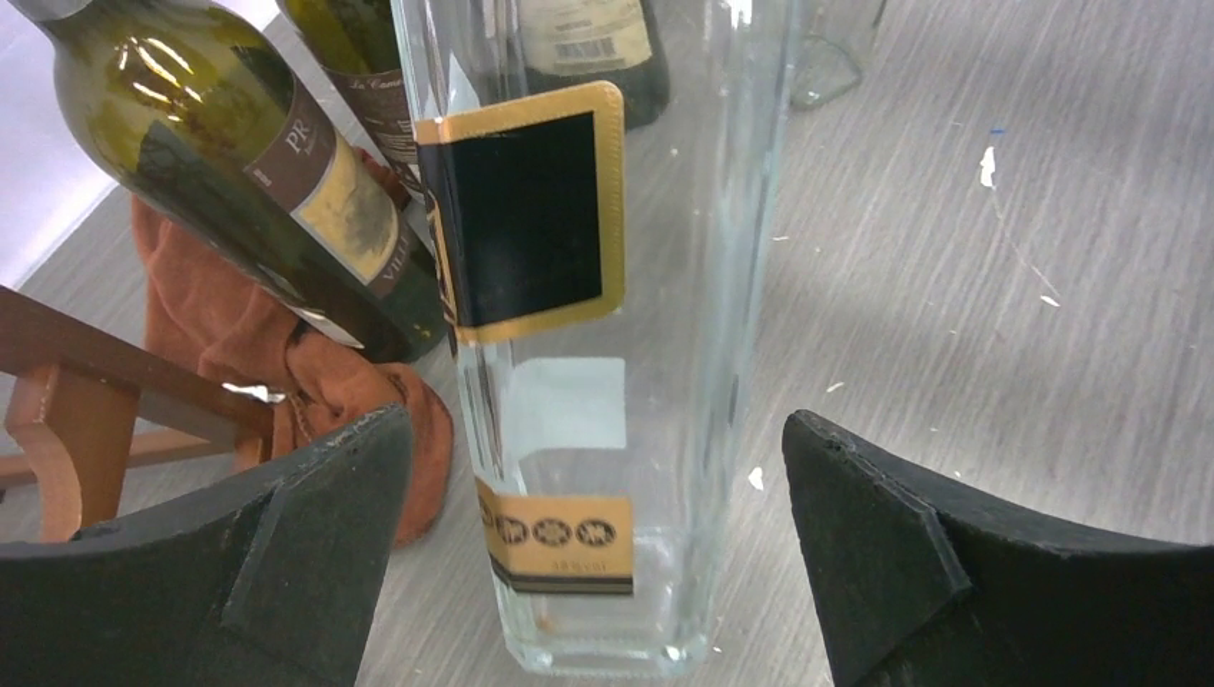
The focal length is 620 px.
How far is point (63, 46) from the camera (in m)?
0.186
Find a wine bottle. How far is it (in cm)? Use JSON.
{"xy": [195, 118], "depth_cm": 20.2}
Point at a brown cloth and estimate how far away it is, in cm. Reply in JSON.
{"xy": [221, 328], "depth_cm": 34.7}
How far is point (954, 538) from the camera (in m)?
0.076
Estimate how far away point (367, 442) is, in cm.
12.3
